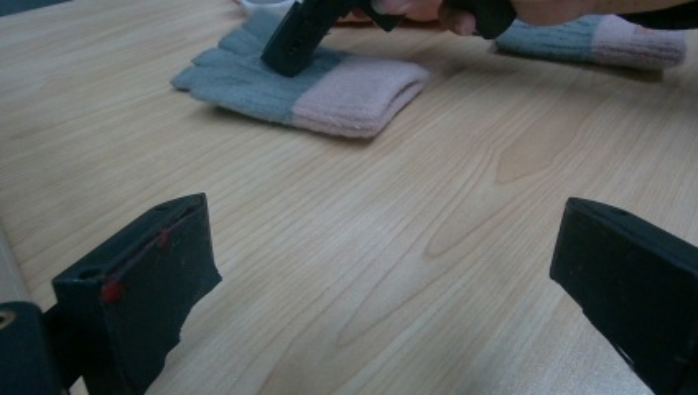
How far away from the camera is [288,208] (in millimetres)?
167

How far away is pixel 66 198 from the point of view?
0.174m

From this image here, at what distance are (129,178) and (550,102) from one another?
0.250m

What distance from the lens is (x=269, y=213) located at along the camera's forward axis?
16.5 centimetres

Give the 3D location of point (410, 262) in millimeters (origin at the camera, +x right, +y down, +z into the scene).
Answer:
(25, 26, 145)

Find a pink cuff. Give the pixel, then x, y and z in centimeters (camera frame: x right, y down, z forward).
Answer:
(354,96), at (0.3, -5.8, 20.4)

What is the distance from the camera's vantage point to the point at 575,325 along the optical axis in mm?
126

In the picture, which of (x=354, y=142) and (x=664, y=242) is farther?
(x=354, y=142)

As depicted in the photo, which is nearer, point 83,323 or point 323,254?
point 83,323

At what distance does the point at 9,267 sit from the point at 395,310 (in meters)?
0.151

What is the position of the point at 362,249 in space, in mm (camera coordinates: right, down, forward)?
(6, 22, 150)

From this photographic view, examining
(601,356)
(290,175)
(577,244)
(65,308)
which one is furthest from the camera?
(290,175)

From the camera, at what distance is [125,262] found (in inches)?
2.45

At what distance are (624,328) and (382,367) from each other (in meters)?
0.070

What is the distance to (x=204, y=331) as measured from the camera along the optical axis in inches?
4.97

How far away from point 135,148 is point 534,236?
21.0 cm

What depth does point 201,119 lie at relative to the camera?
22.0cm

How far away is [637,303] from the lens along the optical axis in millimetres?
68
